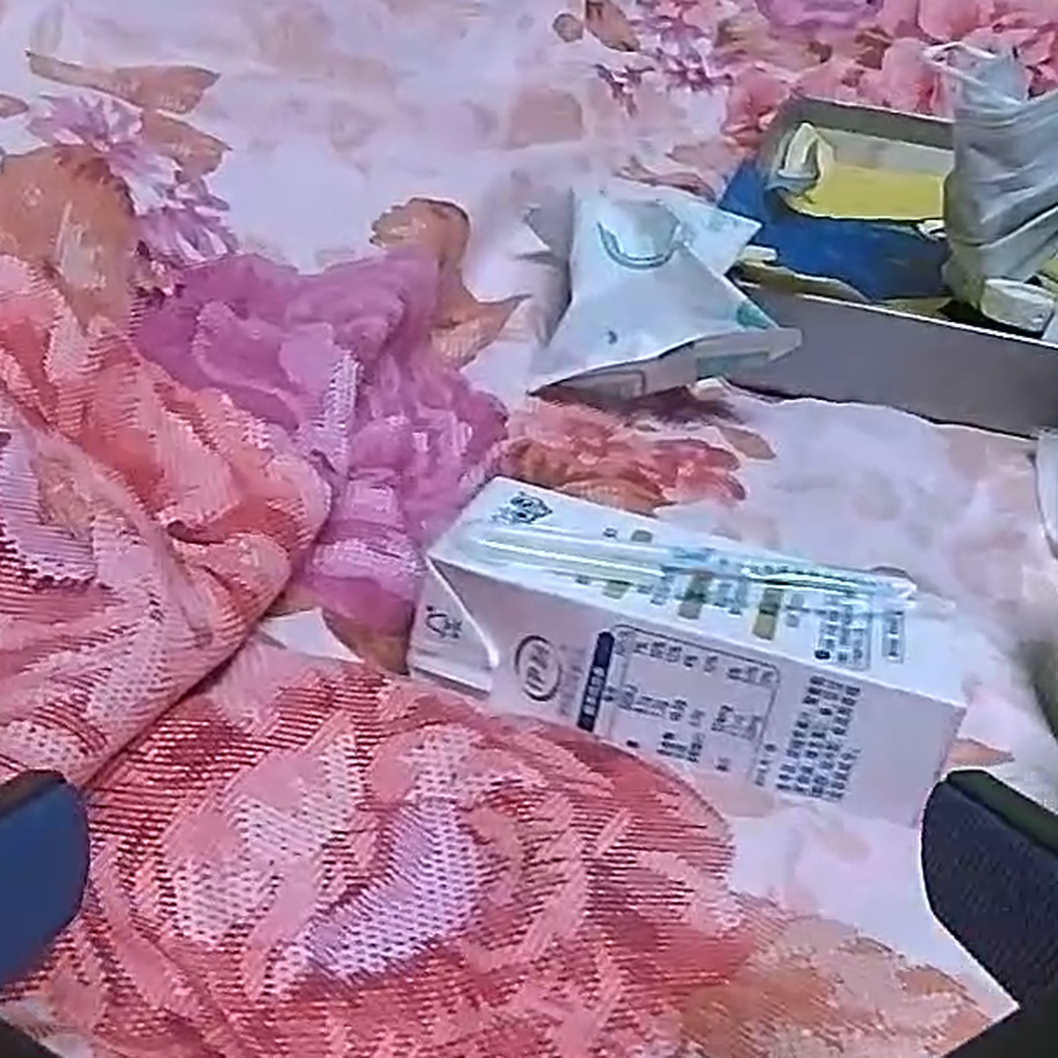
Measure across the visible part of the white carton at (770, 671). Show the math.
True size ≈ 11.1 cm
Opposite edges: (422, 583), (960, 720)
Size in pixels = sqrt((960 - 422)^2 + (720 - 583)^2) = 555 px
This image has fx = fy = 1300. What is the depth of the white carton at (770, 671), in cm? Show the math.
Depth = focal length * true size / size in pixels = 1300 * 11.1 / 555 = 26.0 cm
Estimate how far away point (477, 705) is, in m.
0.241
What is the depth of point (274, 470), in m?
0.296
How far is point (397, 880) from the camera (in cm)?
20.9
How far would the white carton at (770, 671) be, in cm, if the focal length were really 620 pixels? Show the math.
Depth = focal length * true size / size in pixels = 620 * 11.1 / 555 = 12.4 cm
